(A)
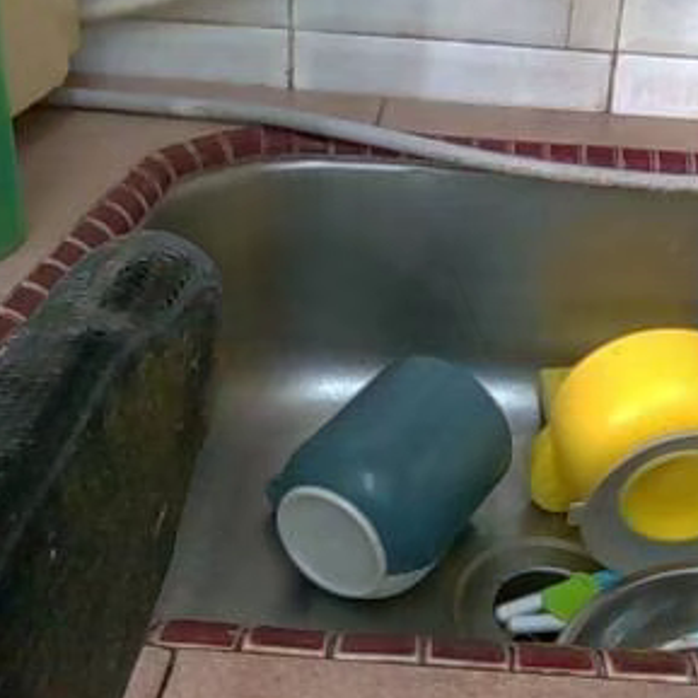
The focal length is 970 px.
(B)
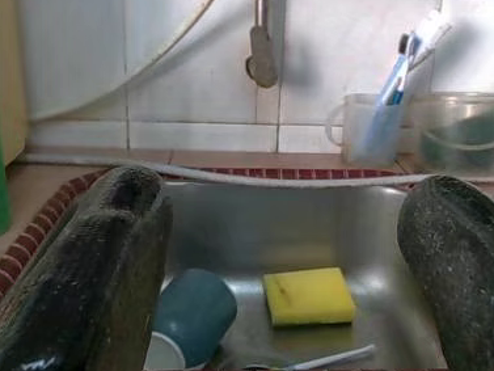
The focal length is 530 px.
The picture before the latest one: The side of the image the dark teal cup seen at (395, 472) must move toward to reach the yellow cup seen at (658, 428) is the right.
